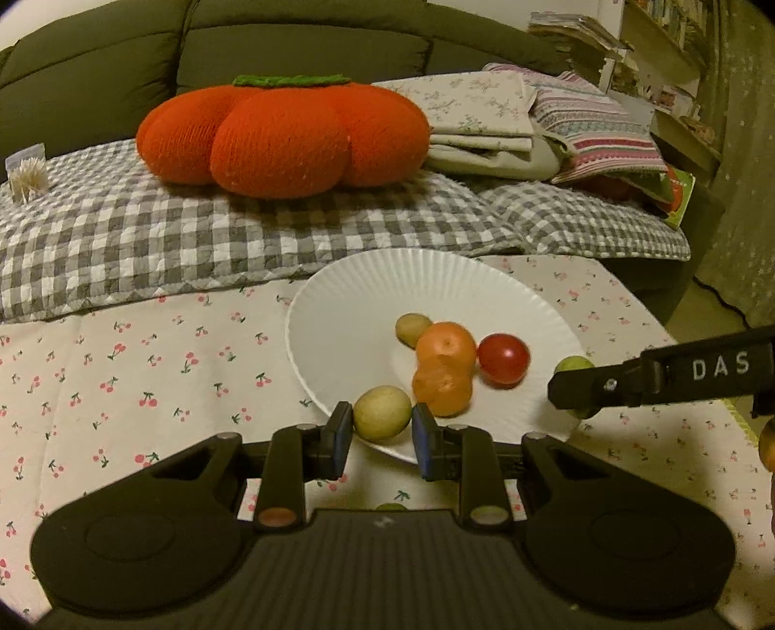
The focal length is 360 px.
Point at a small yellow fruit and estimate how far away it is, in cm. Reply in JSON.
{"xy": [410, 324], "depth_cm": 25.9}
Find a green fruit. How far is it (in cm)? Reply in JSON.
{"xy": [383, 410], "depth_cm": 14.7}
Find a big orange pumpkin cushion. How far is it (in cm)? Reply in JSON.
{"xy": [265, 143], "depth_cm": 26.5}
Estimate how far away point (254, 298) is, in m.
0.293
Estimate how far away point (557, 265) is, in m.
0.389
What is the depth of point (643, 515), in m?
0.050
